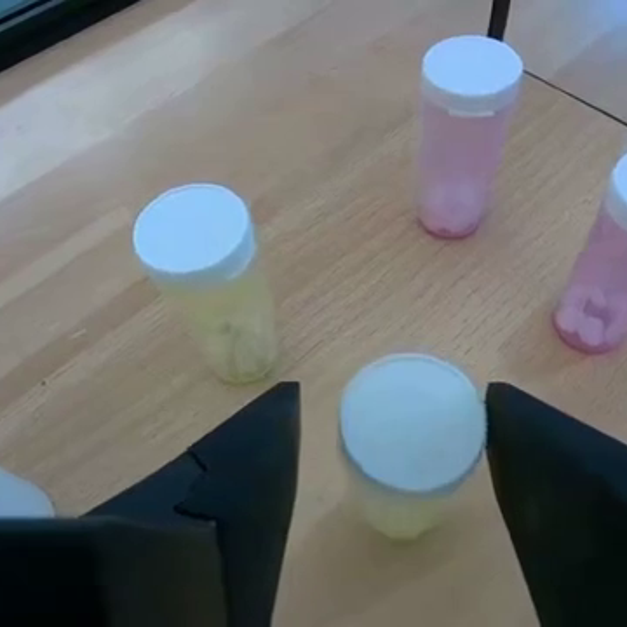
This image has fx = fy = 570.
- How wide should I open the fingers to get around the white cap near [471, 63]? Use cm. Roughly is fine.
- 3 centimeters
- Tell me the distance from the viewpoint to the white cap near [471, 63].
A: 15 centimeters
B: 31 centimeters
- A
